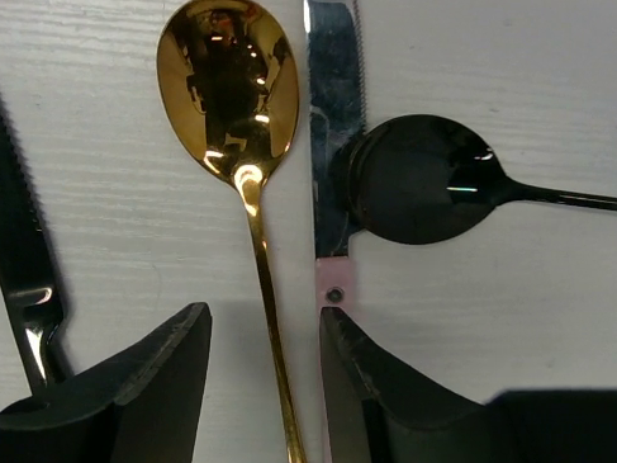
### For the spot at (345,259) and the gold spoon at (227,80), how much farther from the camera is the first? Round it.
about 2 cm

### How far is the pink handle at (335,277) from where the picture was taken? Round it.
about 16 cm

### From the camera, how far is the black spoon at (427,178)? Round it.
about 14 cm

